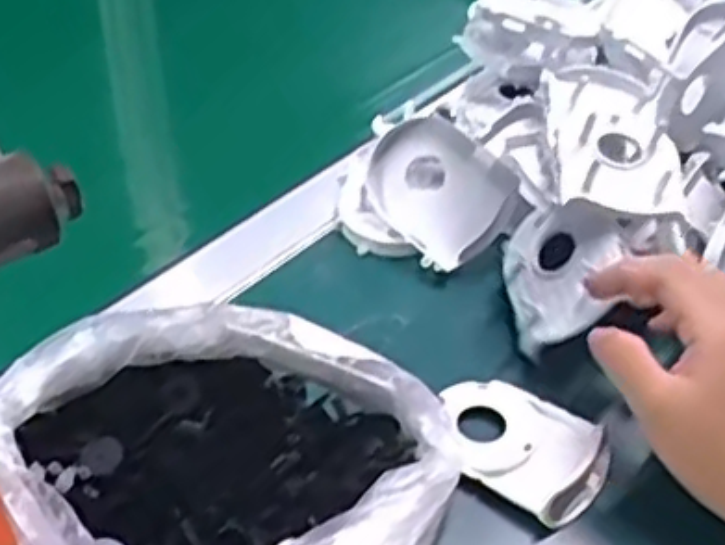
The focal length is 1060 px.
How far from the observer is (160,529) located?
0.44 m

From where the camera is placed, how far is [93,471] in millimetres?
450

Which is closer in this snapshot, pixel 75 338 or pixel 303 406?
pixel 75 338

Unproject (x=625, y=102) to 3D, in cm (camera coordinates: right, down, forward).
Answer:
(14.7, -9.5, 59.4)

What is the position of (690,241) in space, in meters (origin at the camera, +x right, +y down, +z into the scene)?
(0.172, -0.016, 0.561)

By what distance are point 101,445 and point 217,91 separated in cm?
120.4

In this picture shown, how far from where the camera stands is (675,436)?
449 mm

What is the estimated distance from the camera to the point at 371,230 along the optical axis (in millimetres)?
589

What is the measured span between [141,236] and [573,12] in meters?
0.68

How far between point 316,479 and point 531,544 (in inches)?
3.90

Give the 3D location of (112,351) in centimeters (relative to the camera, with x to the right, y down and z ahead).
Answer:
(-10.8, 3.4, 45.3)

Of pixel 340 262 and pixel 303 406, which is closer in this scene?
pixel 303 406

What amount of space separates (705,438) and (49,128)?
89.2cm

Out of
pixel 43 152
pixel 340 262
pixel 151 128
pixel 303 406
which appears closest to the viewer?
pixel 303 406

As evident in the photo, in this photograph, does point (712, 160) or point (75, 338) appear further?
point (712, 160)

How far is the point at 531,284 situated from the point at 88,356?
225 mm

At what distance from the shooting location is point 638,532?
18.38 inches

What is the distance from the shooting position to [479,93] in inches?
26.61

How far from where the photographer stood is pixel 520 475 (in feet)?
1.55

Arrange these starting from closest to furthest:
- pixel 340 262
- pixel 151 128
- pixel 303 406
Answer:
pixel 303 406 < pixel 340 262 < pixel 151 128

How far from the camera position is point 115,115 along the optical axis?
1.11 metres

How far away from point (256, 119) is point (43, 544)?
1264 mm

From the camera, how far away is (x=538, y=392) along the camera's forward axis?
50.9 centimetres
